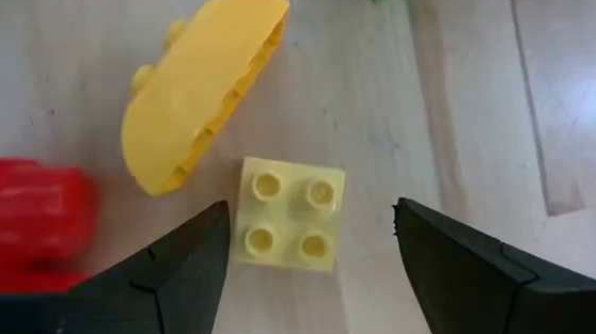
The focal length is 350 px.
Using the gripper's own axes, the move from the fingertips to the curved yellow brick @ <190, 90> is 3.6 cm left, 4.1 cm up and 0.4 cm back.
